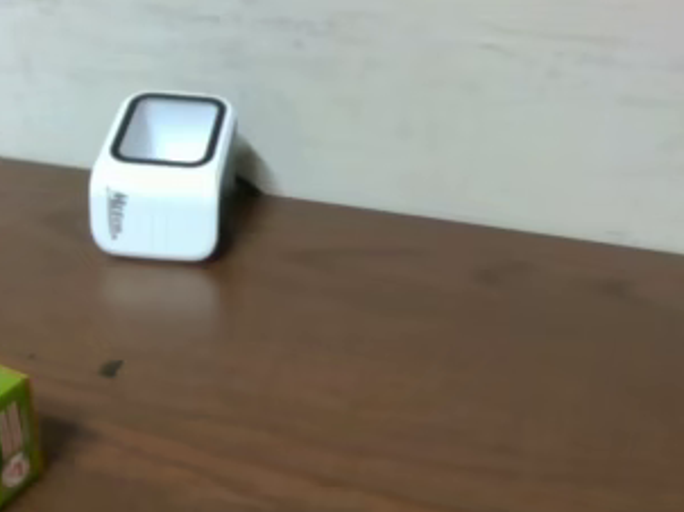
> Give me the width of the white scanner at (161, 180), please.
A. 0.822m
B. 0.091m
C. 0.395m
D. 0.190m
B
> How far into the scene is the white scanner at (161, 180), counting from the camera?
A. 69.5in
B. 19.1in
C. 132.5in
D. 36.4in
B
